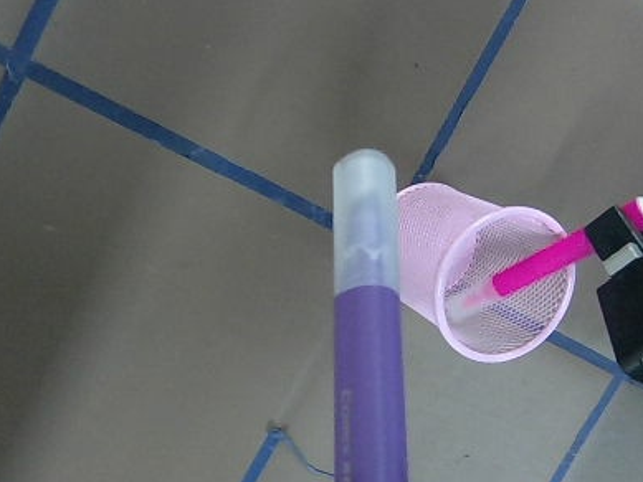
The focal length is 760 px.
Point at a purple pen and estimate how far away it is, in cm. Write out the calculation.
Location: (367, 340)
Edges: (335, 404), (404, 402)
Span in the image = sqrt((404 - 335)**2 + (404 - 402)**2) = 69 px
True span ~ 1.5 cm
Distance = focal length * true span / span in the image = 760 * 1.5 / 69 = 16.5 cm
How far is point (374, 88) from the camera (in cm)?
47.2
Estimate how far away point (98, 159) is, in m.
0.426
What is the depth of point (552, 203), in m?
0.548
